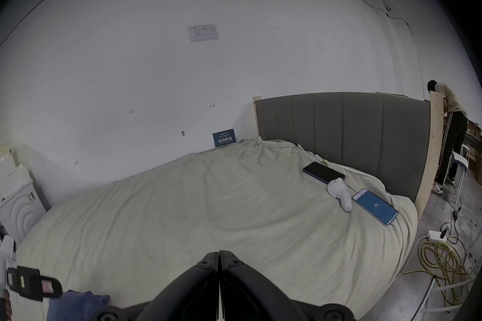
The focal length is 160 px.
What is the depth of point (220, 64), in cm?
101.6
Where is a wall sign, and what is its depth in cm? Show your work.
Pixel: (226, 137)
Opposite edges: (214, 140), (235, 135)
Size in the image = √((235 - 214)² + (140 - 135)²) = 22 px
True size ≈ 17.9 cm
Distance = focal length · true size / size in the image = 160 · 17.9 / 22 = 130.2 cm
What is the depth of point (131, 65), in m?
0.844
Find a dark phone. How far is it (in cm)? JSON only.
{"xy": [316, 170], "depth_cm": 54.5}
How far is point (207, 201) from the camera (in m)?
0.549
